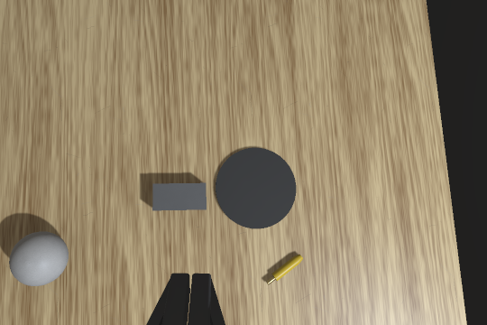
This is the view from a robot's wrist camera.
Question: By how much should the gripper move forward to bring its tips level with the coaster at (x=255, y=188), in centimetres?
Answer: 26.8 centimetres

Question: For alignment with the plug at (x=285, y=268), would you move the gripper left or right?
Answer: Right

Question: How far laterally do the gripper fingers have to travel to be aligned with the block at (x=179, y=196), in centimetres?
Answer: Left by 3.3 centimetres

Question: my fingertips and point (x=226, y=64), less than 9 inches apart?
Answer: No

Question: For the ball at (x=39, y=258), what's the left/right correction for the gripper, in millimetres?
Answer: Left by 169 millimetres

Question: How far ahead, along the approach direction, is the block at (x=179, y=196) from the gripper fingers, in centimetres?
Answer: 24.1 centimetres

